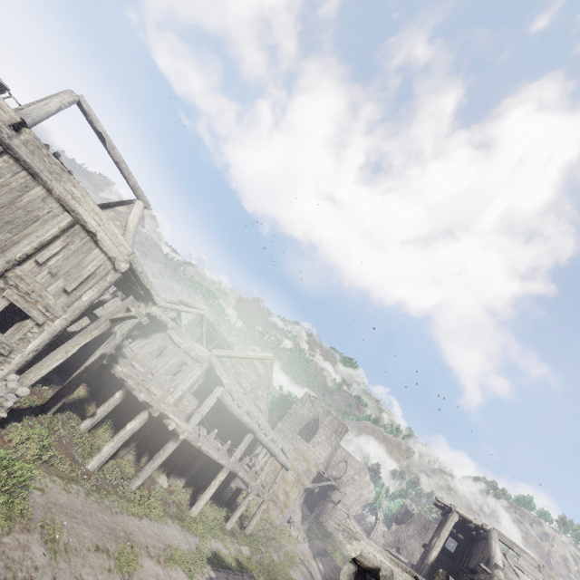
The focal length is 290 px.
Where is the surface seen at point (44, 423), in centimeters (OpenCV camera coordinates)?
(-841, 458, 995)

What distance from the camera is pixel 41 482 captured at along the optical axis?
762cm

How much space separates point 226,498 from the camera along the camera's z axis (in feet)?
72.8

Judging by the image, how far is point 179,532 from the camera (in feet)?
38.1

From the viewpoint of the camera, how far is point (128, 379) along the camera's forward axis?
12477mm

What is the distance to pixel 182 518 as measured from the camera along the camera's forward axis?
43.3 ft

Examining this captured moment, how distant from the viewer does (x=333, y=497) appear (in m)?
46.2

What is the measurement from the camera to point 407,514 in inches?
1898

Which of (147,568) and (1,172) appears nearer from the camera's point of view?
(1,172)

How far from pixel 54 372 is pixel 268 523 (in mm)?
22314

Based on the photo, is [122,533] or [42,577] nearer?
[42,577]

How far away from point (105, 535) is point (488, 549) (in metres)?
21.9

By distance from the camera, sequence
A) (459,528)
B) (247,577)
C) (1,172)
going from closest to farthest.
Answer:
(1,172)
(247,577)
(459,528)

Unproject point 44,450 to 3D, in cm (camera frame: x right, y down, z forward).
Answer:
(-732, 481, 866)

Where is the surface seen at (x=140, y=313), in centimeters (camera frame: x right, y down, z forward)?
(-447, 69, 864)

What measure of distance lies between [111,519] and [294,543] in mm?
22564

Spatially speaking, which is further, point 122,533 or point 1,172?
point 122,533

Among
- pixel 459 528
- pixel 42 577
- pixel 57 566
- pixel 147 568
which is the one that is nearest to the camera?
pixel 42 577

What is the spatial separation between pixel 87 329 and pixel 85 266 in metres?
2.55

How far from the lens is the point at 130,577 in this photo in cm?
762

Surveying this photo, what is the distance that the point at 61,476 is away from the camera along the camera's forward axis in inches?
343

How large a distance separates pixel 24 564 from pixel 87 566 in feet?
5.60

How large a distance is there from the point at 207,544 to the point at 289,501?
18.2 meters
